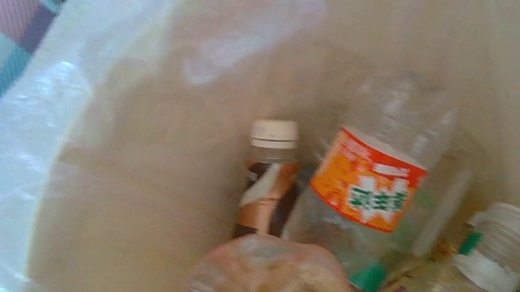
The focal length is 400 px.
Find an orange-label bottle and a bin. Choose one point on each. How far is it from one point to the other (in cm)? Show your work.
Orange-label bottle: pixel (370, 186), depth ≈ 21.6 cm
Bin: pixel (113, 152), depth ≈ 20.1 cm
Difference in the image plane ≈ 13.3 cm
Depth difference = 21.6 - 20.1 = 1.5 cm
Straight-line distance = √(difference in the image plane² + depth difference²) = √(13.3² + 1.5²) = 13.4 cm
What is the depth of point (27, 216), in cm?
16.1
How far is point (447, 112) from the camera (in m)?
0.22
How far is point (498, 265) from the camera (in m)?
0.24
